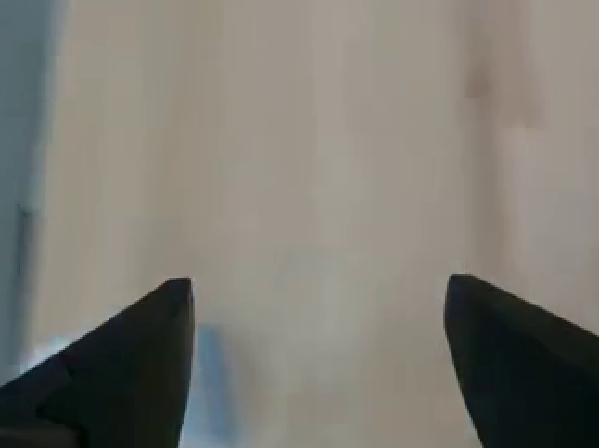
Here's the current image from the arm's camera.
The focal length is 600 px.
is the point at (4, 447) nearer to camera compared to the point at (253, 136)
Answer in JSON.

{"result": true}

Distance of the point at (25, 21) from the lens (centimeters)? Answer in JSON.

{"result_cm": 142.7}

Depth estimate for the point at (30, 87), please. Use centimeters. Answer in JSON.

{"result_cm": 139.0}

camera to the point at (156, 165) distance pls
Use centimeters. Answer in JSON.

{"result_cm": 28.6}

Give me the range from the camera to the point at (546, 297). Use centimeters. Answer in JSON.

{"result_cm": 36.0}

